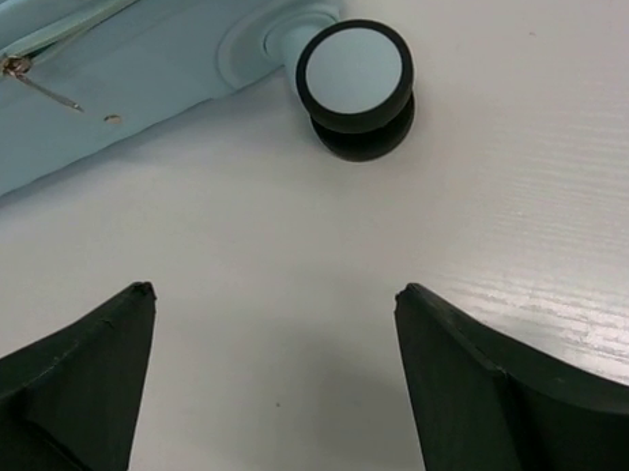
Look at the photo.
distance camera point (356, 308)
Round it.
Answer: approximately 0.27 meters
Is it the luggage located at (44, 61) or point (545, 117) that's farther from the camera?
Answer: point (545, 117)
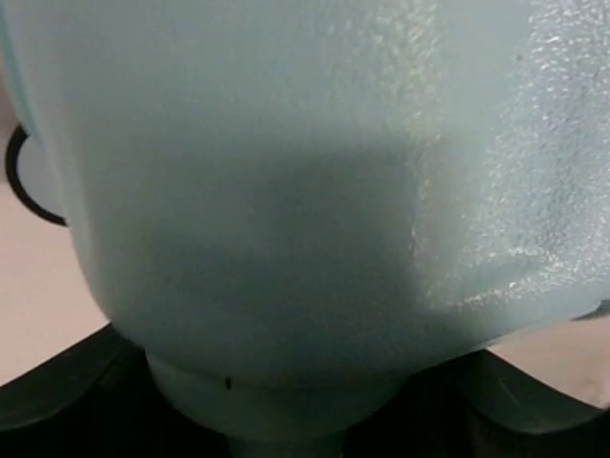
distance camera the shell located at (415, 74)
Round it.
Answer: approximately 0.07 meters
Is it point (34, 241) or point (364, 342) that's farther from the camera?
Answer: point (34, 241)
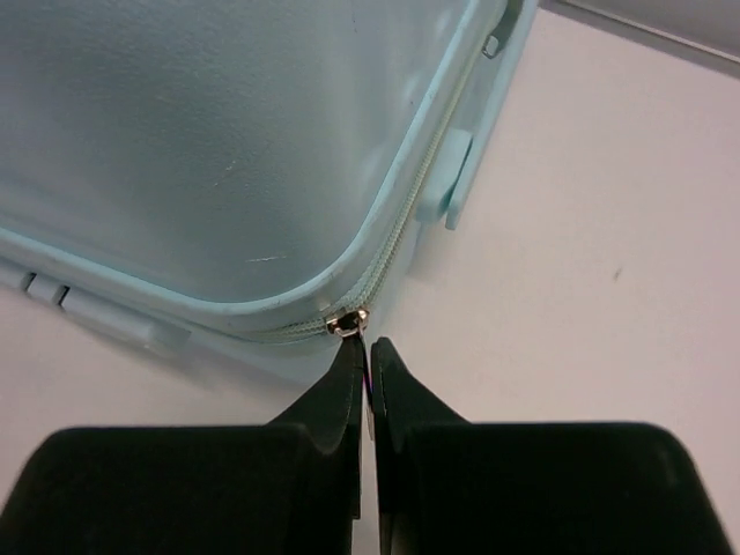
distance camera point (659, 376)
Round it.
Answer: approximately 0.25 meters
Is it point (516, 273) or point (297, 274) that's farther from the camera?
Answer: point (516, 273)
